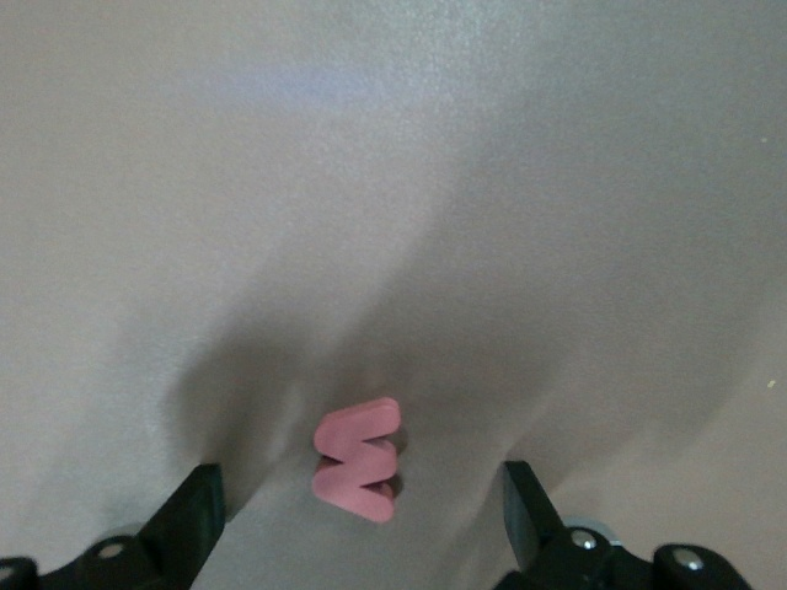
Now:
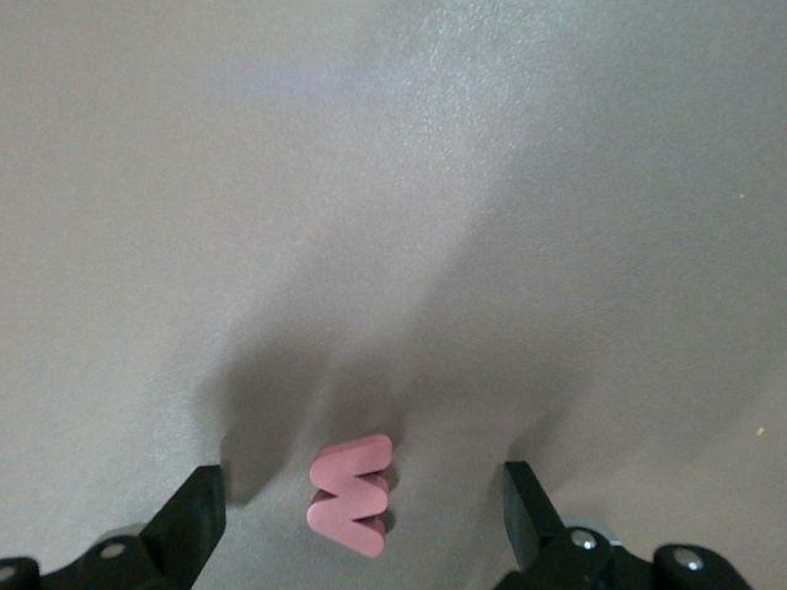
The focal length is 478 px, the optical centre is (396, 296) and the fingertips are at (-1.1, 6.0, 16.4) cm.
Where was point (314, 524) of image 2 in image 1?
[318, 491]
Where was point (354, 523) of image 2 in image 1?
[361, 489]
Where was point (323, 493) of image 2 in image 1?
[328, 459]
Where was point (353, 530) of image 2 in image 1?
[360, 496]
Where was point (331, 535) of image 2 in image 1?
[337, 502]
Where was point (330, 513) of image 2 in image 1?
[335, 480]
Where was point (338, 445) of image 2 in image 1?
[342, 410]
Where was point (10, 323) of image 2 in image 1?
out of view
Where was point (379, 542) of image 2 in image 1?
[387, 507]
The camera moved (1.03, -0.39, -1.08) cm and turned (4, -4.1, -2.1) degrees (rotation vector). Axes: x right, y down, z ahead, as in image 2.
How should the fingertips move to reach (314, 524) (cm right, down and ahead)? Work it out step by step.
In image 1: (318, 491)
Lens distortion: small
Corrected for the turn = (318, 491) rotated by (-4, 4.1, 2.1) degrees = (343, 527)
Parallax in x = 343 − 314 = 29 px
Pixels from centre = 343 − 396 = -53 px
Depth = (focal length × move right − pixels from centre × move ahead) / parallax = (478 × 1.03 − (-53) × (-1.08)) / 29 = (492.34 − 57.24) / 29 = 435.1 / 29 = 15.0 cm
Right of the camera = (x − centre x) × depth / focal length = (314 − 396) × 15.0 / 478 = -2.6 cm
Down from the camera = (y − centre y) × depth / focal length = (524 − 296) × 15.0 / 478 = 7.2 cm
Offset = (right, down, depth) − fingertips = (-2.6, 7.2, 15.0) − (-1.1, 6.0, 16.4) = (-1.5, 1.2, -1.4) cm
Would closing now pinch that exact spot? maybe
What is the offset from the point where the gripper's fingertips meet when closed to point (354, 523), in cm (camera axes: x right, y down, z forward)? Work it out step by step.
In image 1: (361, 489)
Lens distortion: small
Corrected for the turn = (361, 489) rotated by (-4, 4.1, 2.1) degrees = (387, 527)
Parallax in x = 387 − 354 = 33 px
Pixels from centre = 387 − 396 = -9 px
Depth = (focal length × move right − pixels from centre × move ahead) / parallax = (478 × 1.03 − (-9) × (-1.08)) / 33 = (492.34 − 9.72) / 33 = 482.62 / 33 = 14.6 cm
Right of the camera = (x − centre x) × depth / focal length = (354 − 396) × 14.6 / 478 = -1.3 cm
Down from the camera = (y − centre y) × depth / focal length = (523 − 296) × 14.6 / 478 = 6.9 cm
Offset = (right, down, depth) − fingertips = (-1.3, 6.9, 14.6) − (-1.1, 6.0, 16.4) = (-0.2, 0.9, -1.8) cm
Would closing now pinch that exact spot? yes
